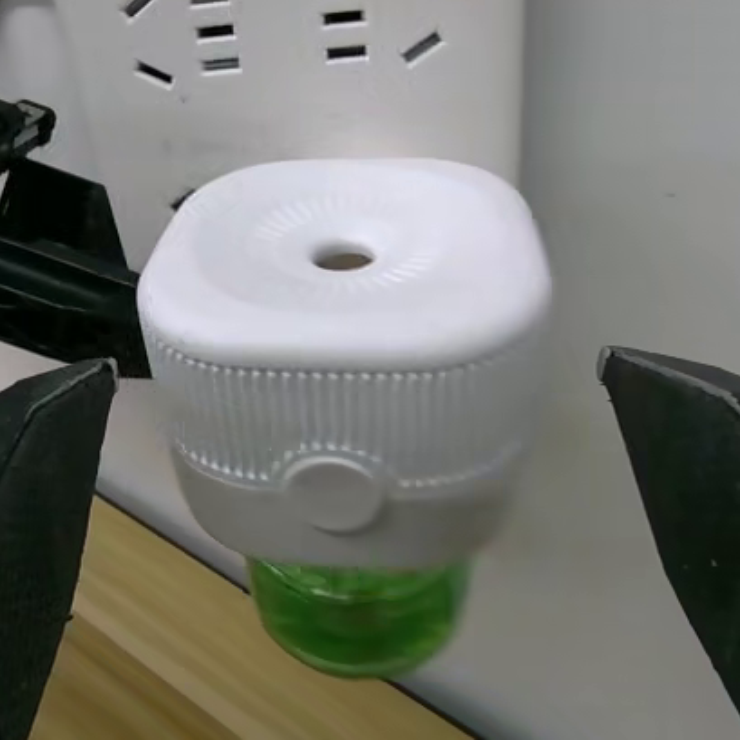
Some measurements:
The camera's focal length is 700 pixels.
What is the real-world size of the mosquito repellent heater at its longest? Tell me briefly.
The length of the mosquito repellent heater is about 3.8 inches.

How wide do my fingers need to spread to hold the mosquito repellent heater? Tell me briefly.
The width across the mosquito repellent heater works out to 1.9 inches.

